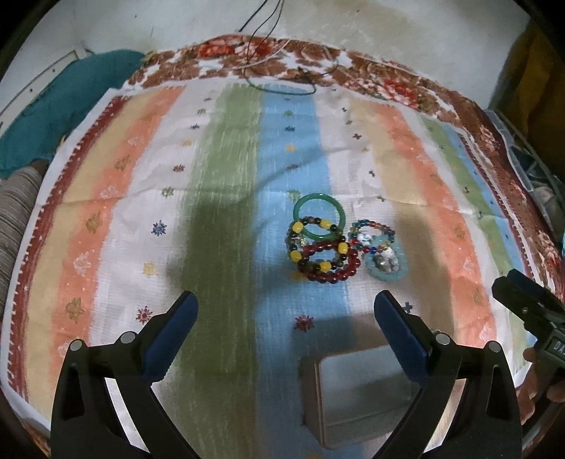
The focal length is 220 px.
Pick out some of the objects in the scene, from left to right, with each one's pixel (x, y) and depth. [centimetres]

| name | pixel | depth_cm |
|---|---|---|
| green bangle | [331, 236] | 28.9 |
| colorful bead bracelet | [355, 233] | 29.4 |

